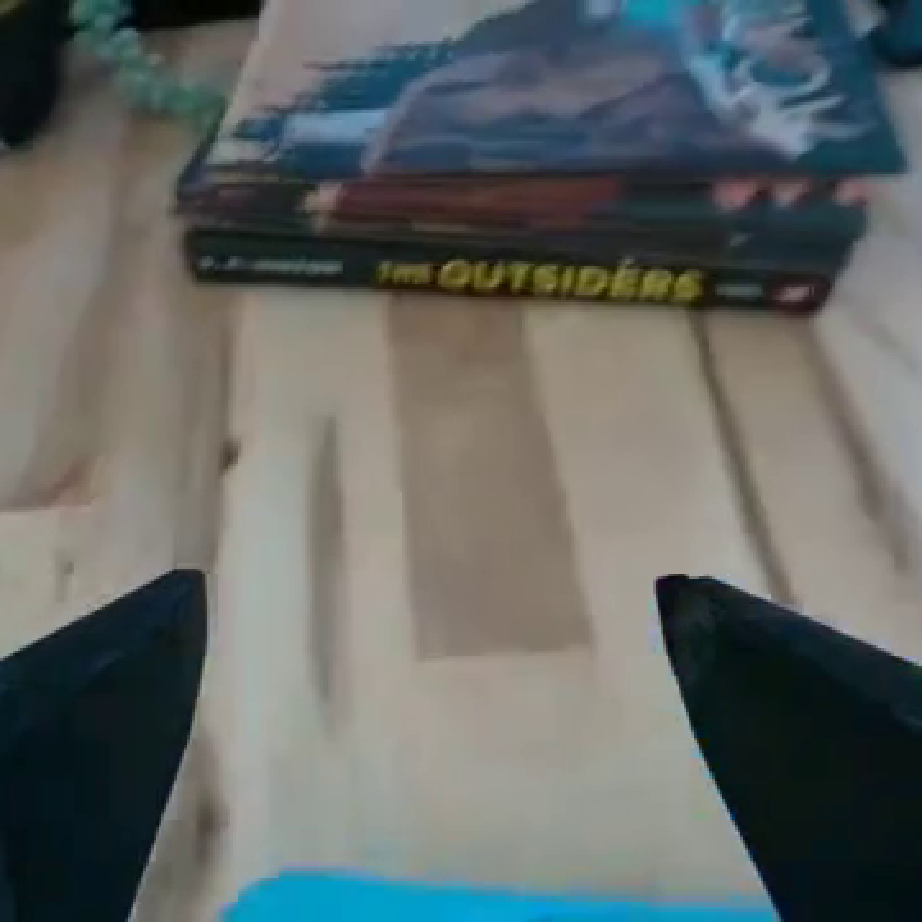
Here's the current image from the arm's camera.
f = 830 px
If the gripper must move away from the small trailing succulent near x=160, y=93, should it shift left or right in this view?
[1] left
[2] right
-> [2]
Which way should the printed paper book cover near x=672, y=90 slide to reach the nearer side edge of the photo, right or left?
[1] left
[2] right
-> [2]
